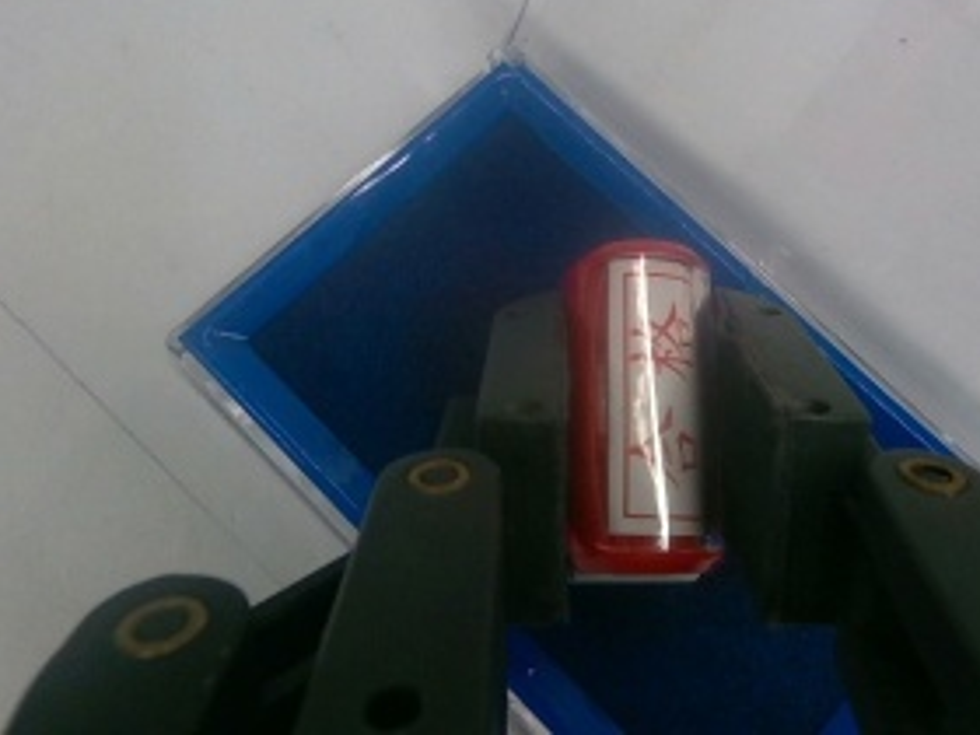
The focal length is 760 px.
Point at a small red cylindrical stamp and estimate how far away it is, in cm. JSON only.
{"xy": [638, 281], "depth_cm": 9.4}
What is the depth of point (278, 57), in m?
0.17
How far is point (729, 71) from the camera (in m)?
0.17
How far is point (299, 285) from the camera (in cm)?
13.7
